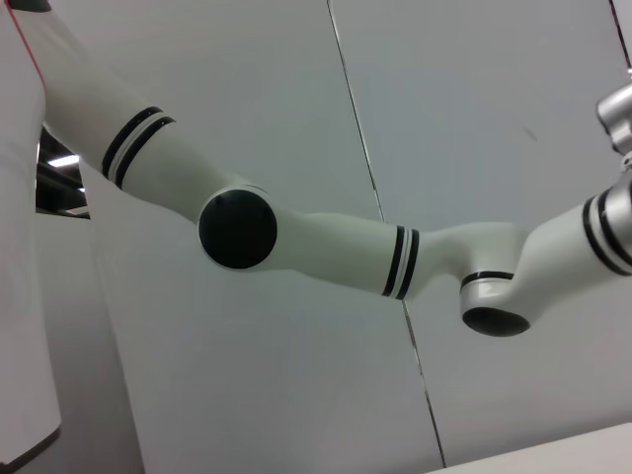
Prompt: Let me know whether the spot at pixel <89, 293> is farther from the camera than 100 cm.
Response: yes

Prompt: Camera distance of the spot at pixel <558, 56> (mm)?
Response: ~873 mm

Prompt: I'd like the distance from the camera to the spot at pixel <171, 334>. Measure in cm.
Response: ~83.7 cm

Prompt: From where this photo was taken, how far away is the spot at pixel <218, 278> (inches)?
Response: ~33.3 in

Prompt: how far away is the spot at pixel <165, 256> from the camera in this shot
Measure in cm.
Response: ~84.5 cm

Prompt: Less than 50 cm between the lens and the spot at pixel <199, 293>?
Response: no

